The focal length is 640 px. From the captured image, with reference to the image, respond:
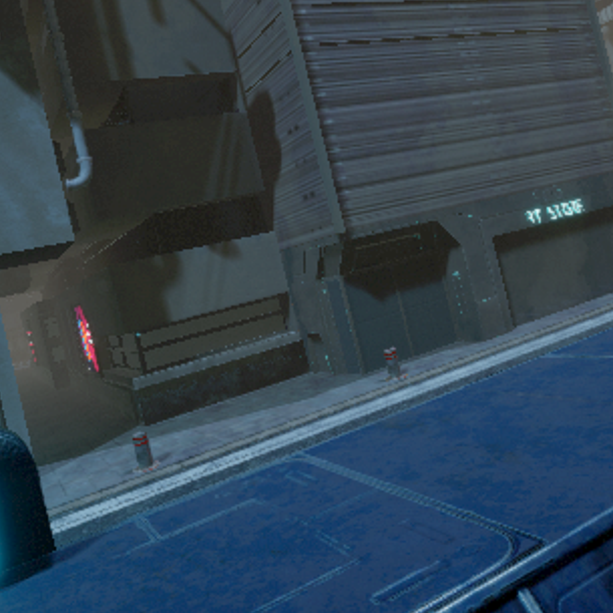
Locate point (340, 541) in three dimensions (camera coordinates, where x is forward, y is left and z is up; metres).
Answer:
(1.60, -0.08, -0.55)

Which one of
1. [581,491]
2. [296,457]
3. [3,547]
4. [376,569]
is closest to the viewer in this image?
[376,569]

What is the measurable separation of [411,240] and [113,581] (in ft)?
42.2

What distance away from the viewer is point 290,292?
15.5m

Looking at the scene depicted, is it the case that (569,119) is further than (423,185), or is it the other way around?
(569,119)

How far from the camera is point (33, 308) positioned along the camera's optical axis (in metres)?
27.1

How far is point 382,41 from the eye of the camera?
13649mm

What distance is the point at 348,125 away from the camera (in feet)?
42.7

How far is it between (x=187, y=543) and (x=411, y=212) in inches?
487

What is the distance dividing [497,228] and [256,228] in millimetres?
5727

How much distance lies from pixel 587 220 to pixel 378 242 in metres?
6.40

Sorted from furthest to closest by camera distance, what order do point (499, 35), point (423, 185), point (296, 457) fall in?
point (499, 35) → point (423, 185) → point (296, 457)

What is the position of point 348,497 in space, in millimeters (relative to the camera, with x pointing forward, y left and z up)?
(1861, -117, -524)

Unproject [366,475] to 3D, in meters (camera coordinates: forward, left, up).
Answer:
(2.00, -0.18, -0.50)

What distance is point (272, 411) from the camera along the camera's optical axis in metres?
12.5

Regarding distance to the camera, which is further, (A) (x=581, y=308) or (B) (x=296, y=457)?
(A) (x=581, y=308)

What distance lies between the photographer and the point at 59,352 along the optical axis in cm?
2541

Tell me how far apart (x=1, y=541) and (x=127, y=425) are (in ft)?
43.5

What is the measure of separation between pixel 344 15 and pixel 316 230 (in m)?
4.58

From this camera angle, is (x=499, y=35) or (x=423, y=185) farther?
(x=499, y=35)

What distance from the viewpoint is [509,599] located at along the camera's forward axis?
127 cm

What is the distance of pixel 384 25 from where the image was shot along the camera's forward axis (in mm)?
13542

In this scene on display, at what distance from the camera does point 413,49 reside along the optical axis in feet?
45.5
